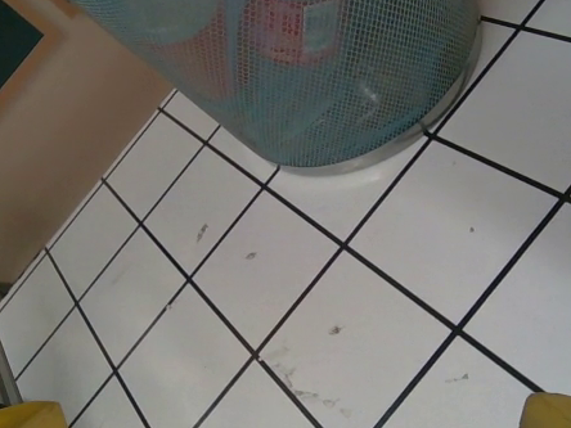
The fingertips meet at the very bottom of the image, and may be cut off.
Q: Euclidean distance, fingertips → the red-labelled bottle at [287, 25]?
A: 22.8 centimeters
